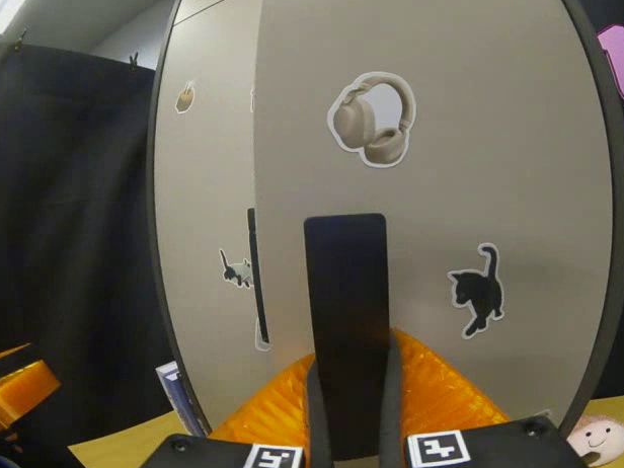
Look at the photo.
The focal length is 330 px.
the spot at (290, 74) observed depth: 14.1 cm.
the spot at (363, 306) depth value: 12.2 cm.
the spot at (312, 22) distance from lens: 13.5 cm.
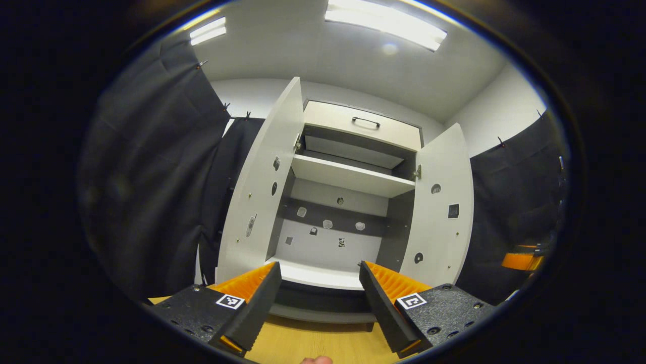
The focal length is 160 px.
the spot at (396, 75) observed depth: 75.2 cm.
the spot at (302, 222) depth value: 39.0 cm.
the spot at (285, 243) distance from lens: 37.8 cm.
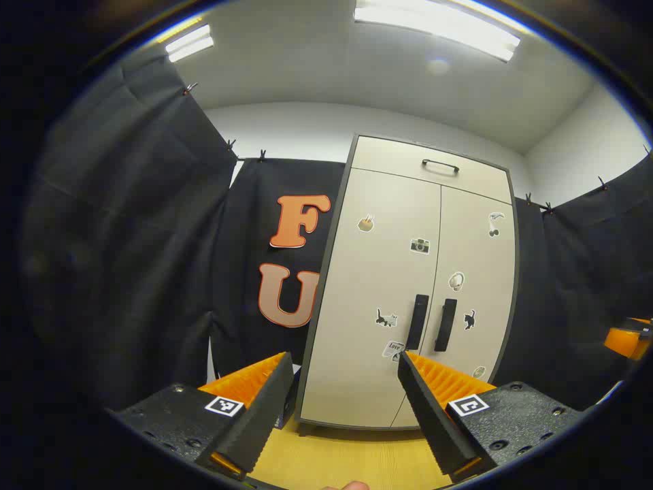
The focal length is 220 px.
the spot at (420, 233) observed depth: 51.8 cm.
the spot at (388, 165) depth value: 58.3 cm.
the spot at (354, 104) distance from lens: 180.2 cm.
